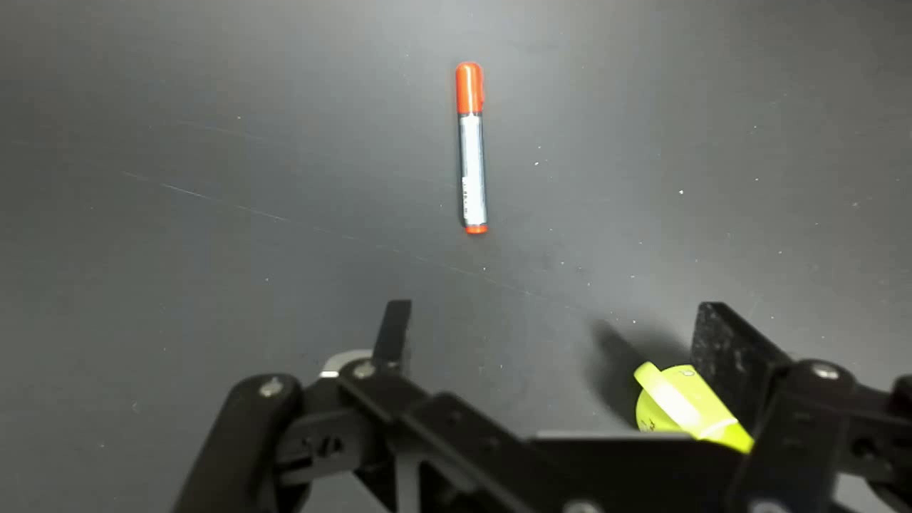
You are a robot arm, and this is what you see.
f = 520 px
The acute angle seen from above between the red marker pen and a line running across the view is 88 degrees.
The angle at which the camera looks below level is 78 degrees.
